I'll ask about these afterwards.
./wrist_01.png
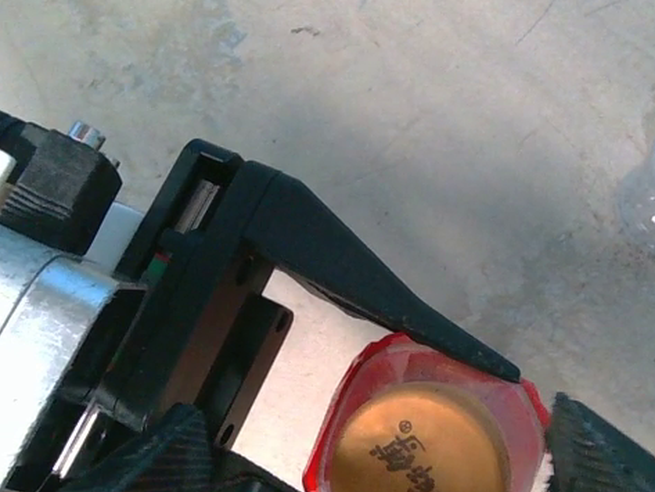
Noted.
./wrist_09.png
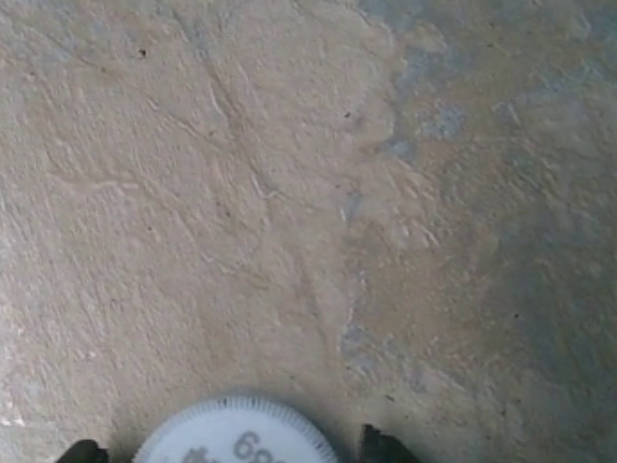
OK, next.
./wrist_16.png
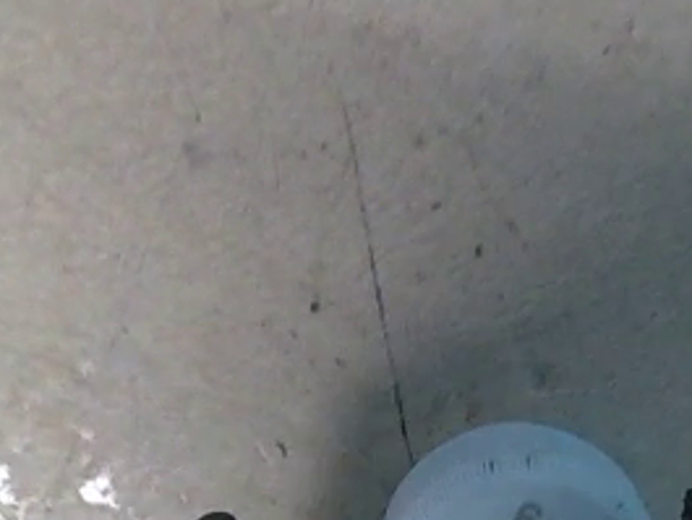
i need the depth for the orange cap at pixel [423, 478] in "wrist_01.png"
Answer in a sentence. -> The depth is 9.2 centimetres.
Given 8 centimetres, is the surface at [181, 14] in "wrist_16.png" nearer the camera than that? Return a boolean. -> false
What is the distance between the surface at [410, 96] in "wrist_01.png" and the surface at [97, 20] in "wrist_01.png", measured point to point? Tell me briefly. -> approx 26.1 centimetres
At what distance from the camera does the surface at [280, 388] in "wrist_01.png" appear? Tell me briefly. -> Close to 31.9 centimetres.
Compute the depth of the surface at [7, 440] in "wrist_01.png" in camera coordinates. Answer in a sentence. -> Its depth is about 7.1 centimetres.
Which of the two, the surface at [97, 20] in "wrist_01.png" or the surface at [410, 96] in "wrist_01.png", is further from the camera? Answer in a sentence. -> It would be the surface at [97, 20] in "wrist_01.png".
